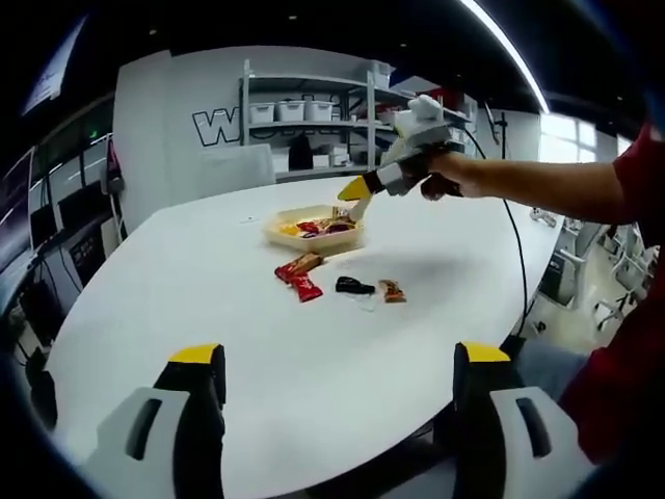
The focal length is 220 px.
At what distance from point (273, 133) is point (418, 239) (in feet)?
8.248

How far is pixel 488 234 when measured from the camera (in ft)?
1.525

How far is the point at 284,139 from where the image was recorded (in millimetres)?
2395

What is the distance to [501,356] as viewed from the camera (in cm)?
7.2

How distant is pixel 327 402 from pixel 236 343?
115mm

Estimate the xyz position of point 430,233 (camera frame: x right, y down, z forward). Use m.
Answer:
(0.212, -0.041, 0.464)

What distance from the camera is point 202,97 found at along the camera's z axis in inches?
68.08

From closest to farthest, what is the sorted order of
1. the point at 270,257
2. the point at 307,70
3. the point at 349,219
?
the point at 270,257 → the point at 349,219 → the point at 307,70

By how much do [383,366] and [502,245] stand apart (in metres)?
0.421

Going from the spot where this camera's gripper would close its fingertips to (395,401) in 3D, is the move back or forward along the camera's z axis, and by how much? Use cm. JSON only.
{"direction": "forward", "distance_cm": 2.0}

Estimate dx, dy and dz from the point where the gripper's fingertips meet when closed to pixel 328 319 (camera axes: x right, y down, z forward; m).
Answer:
(-0.006, 0.026, 0.114)

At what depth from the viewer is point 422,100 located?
226mm

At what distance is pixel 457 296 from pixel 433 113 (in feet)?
0.814

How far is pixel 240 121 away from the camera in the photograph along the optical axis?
2108 millimetres

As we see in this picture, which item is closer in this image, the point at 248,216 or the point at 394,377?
the point at 394,377

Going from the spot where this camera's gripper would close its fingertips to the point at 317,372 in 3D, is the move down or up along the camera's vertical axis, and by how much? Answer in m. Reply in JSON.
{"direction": "down", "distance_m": 0.058}

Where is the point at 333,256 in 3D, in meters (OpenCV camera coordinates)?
(-0.006, 0.008, 0.374)

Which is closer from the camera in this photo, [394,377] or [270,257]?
[394,377]

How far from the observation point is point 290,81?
1.884 m

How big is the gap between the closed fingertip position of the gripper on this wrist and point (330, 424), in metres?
0.081

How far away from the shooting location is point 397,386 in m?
0.158

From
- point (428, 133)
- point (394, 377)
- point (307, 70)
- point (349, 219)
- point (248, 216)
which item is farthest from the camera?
point (307, 70)

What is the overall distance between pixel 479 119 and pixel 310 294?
5.675m

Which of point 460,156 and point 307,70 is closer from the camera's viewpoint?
point 460,156

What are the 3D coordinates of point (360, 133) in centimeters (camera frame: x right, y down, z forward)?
(32.7, -165.4, 276.7)

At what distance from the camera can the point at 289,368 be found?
178 millimetres

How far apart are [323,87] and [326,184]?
2.146 m
